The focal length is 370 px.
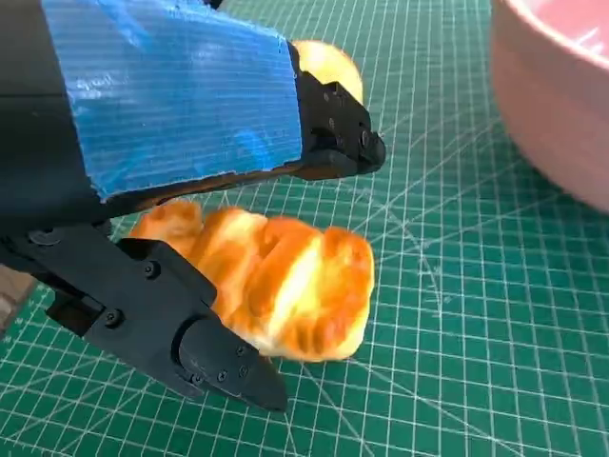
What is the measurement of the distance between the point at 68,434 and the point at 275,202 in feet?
0.48

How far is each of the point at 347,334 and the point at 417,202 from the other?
0.336 feet

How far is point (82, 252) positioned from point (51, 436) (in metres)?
0.14

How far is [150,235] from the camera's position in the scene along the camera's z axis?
15.8cm

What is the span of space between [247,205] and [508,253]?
0.14m

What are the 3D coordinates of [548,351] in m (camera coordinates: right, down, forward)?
(0.103, 0.051, 0.155)

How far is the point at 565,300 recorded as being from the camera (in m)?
0.17

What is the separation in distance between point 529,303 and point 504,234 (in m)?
0.04

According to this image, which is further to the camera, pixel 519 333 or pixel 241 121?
pixel 519 333

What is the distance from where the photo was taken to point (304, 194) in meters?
0.22

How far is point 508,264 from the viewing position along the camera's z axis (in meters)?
0.18

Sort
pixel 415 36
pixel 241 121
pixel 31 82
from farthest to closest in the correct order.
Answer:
pixel 415 36 → pixel 241 121 → pixel 31 82

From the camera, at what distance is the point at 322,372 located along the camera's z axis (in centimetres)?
16.0

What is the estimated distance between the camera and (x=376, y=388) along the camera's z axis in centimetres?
15.4

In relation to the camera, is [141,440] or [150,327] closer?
[150,327]

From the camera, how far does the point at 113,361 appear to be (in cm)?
17.3

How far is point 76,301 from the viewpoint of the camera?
73 millimetres

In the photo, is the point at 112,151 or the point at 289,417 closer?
the point at 112,151

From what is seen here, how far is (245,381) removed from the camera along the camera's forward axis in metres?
0.10

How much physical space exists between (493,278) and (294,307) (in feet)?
0.34

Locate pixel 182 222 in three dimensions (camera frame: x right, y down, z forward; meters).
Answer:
(-0.053, -0.004, 0.162)

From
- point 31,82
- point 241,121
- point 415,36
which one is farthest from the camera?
point 415,36

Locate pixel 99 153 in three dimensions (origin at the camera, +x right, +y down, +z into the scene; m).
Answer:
(-0.031, -0.012, 0.056)
